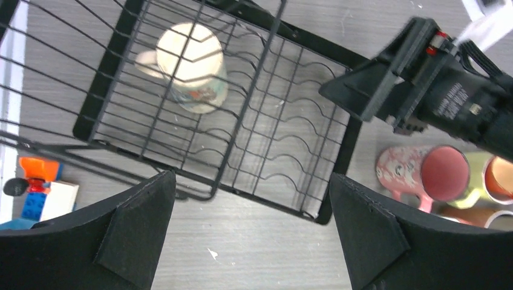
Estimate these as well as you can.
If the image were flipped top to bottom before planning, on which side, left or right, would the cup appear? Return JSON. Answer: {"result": "right"}
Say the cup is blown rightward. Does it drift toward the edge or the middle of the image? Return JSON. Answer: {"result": "the edge"}
